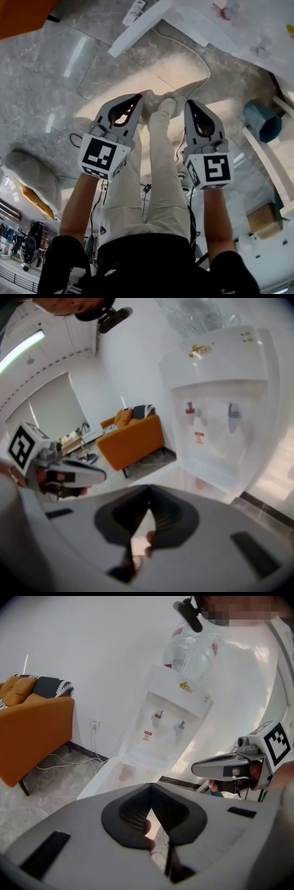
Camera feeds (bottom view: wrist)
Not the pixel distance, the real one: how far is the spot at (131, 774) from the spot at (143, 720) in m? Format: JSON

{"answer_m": 0.485}

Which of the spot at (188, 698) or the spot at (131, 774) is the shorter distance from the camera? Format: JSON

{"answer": "spot at (188, 698)"}

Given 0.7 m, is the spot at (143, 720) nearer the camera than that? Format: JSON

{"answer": true}

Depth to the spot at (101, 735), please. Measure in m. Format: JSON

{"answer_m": 0.686}

